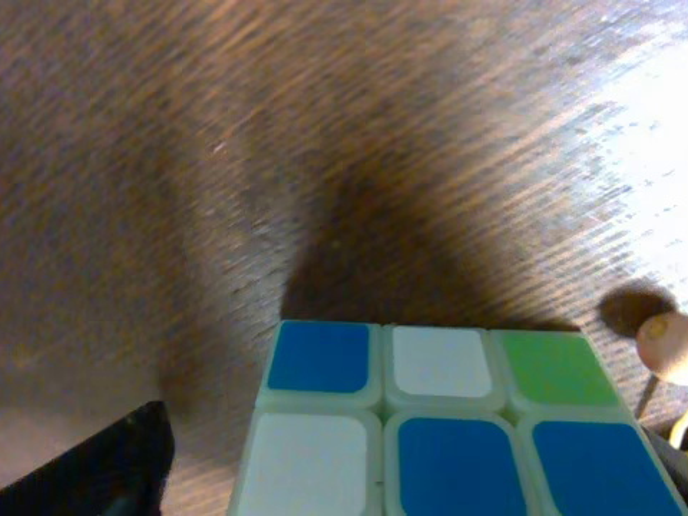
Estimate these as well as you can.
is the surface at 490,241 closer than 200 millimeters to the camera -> Yes
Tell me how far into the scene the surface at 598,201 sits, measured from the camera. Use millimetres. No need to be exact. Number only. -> 68
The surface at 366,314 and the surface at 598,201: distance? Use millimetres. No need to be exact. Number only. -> 42
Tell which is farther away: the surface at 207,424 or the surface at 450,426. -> surface at 207,424
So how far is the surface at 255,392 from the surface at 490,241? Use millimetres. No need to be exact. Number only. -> 56
